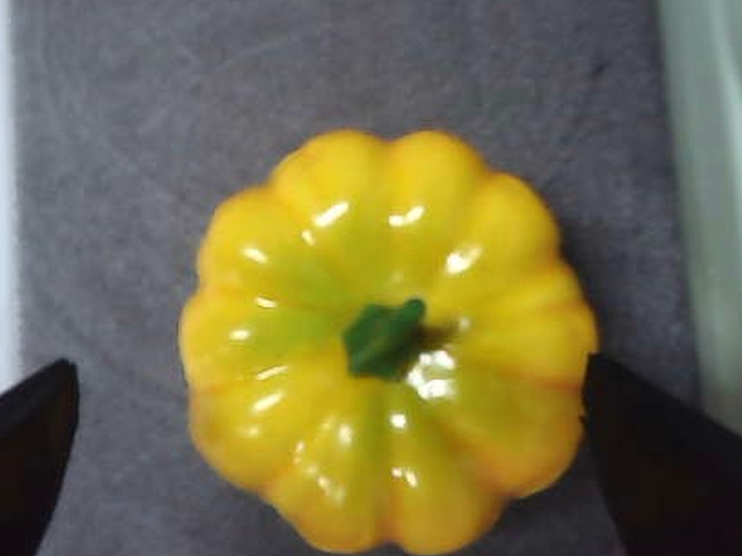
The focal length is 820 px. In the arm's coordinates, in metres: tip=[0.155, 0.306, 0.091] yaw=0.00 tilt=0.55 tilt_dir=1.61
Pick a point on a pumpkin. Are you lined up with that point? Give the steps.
Pumpkin: at (462, 282)
Where the gripper would land: (338, 379)
Gap right in the picture ≈ 0.022 m
Gap up in the picture ≈ 0.017 m
Picture right, in the arm's axes = (cos(yaw), sin(yaw)) = (cos(0.00), sin(0.00)) = (1.000, 0.000)
Picture up, in the arm's axes = (-sin(yaw), cos(yaw)) = (0.000, 1.000)
Move = gap right · picture right + gap up · picture up = 0.022 · (1.000, 0.000) + 0.017 · (0.000, 1.000) = (0.022, 0.017) m
New position = tip + move = (0.155, 0.306) + (0.022, 0.017) = (0.177, 0.323) m
Distance to move = √(0.022² + 0.017²) = 0.028 m
Lined up (within 0.02 m)? 0.028 ≥ 0.02, so no
